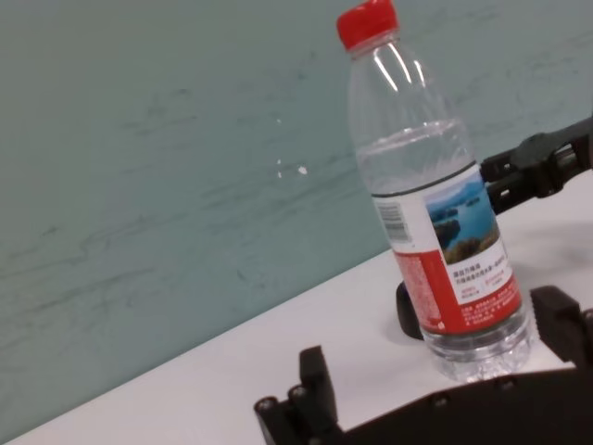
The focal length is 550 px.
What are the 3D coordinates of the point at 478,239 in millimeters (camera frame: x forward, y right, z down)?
(307, 96, 4)

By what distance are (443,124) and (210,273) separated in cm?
33.8

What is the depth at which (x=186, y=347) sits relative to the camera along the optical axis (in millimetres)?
572

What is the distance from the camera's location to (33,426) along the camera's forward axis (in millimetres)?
527

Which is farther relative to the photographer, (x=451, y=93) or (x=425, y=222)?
(x=451, y=93)

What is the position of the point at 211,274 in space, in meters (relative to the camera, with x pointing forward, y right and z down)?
(0.576, -0.095, 0.044)

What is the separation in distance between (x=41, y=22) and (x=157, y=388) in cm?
34.3

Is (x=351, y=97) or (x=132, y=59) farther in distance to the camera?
(x=132, y=59)

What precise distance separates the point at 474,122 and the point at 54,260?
0.491 metres

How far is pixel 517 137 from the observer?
2.298 ft

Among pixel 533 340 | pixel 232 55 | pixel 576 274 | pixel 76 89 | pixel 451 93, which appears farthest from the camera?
pixel 451 93

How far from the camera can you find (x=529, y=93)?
2.300 feet

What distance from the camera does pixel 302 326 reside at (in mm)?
518

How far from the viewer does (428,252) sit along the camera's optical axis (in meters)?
0.311

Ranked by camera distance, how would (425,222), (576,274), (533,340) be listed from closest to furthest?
(425,222)
(533,340)
(576,274)

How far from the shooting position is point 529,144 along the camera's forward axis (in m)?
0.426

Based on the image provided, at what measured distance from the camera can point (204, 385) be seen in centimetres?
47.7

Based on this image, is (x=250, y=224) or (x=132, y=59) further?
(x=250, y=224)

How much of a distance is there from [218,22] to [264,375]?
34.4 cm

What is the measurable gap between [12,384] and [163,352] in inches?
5.36

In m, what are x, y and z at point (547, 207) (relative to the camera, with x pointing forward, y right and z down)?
(0.592, 0.257, -0.027)

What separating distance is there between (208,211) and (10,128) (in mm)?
190

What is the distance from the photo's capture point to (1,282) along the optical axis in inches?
19.94
